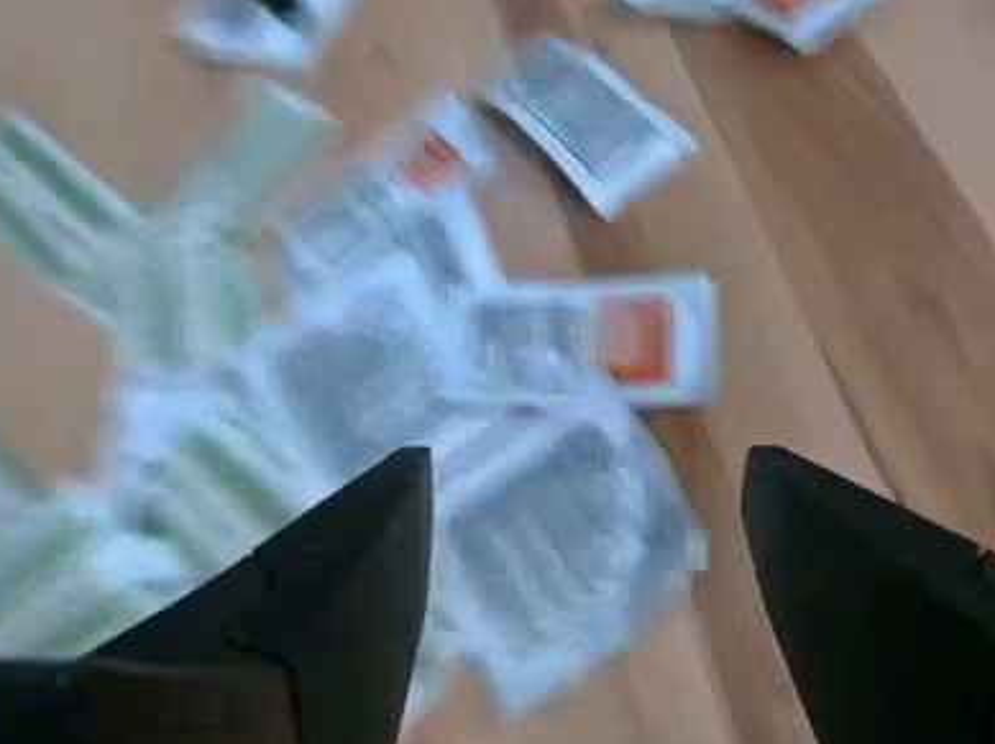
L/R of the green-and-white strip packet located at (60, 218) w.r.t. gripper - Left.
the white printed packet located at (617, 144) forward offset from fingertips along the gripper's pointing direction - 12 centimetres.
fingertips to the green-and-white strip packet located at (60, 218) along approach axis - 16 centimetres.
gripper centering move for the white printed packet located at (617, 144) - Right by 1 centimetre, up by 3 centimetres.
